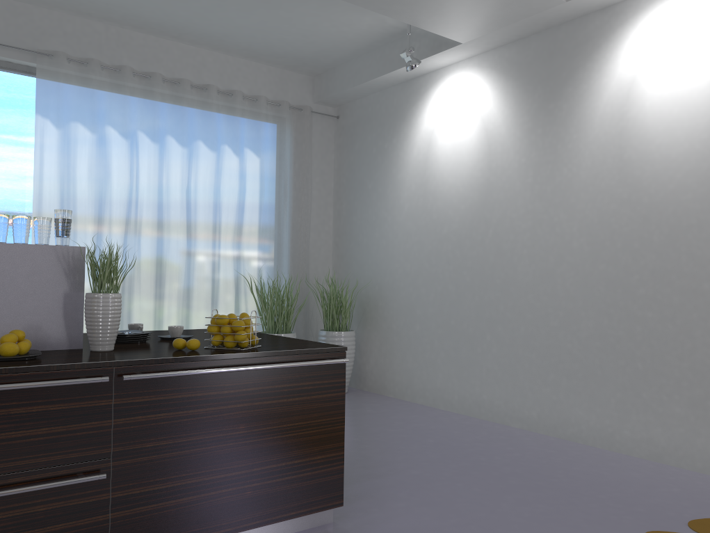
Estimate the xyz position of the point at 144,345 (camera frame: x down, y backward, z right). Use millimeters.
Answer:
(367, -2870, -981)

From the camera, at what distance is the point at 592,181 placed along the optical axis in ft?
14.9

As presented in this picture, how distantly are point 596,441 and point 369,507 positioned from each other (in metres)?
2.10

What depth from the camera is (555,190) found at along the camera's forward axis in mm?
4799

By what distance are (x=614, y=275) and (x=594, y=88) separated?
4.55ft

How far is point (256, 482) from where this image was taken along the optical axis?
2677mm

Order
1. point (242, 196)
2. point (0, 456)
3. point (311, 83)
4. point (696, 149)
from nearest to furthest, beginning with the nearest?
point (0, 456) < point (696, 149) < point (242, 196) < point (311, 83)

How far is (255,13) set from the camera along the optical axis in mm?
5405

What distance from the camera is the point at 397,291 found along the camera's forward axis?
6.26 m

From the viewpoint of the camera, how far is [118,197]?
567cm

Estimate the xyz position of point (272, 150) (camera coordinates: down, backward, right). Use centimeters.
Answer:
(-125, -668, -89)

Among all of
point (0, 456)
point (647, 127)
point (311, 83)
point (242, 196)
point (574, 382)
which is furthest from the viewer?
point (311, 83)

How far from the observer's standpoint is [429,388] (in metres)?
5.85

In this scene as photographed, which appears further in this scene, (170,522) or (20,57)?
(20,57)

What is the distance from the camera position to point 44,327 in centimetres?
261

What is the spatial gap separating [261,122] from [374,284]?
2.09 metres

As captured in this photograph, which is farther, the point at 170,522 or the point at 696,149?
the point at 696,149

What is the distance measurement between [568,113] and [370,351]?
314 centimetres

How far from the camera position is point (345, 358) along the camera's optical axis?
9.75 feet

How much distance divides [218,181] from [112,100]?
4.03 feet

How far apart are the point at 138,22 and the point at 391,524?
4.88 meters

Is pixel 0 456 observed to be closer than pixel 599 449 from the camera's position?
Yes

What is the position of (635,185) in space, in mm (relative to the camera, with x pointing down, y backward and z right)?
(-563, -4289, 1953)
